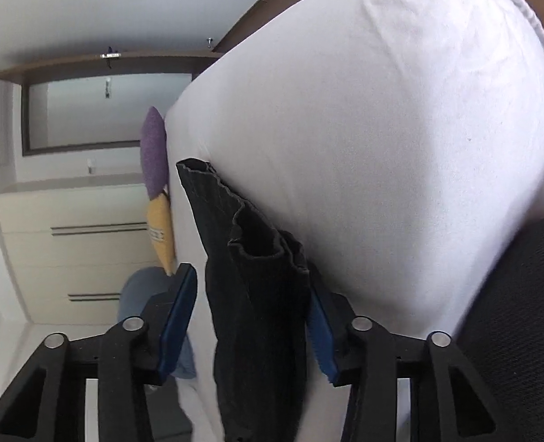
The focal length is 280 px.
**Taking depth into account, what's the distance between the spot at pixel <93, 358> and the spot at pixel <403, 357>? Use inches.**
Roughly 3.5 inches

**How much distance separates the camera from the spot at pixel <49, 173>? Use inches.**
Roughly 97.4 inches

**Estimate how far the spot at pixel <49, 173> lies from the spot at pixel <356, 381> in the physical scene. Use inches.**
Roughly 142.6 inches

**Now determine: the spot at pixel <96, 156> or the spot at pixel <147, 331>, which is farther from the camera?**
The spot at pixel <96, 156>

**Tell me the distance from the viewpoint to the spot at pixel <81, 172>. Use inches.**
Roughly 104.4 inches

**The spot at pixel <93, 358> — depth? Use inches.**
Roughly 2.3 inches

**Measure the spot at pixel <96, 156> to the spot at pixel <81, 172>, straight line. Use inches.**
Roughly 10.2 inches

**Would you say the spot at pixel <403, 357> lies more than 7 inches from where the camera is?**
No

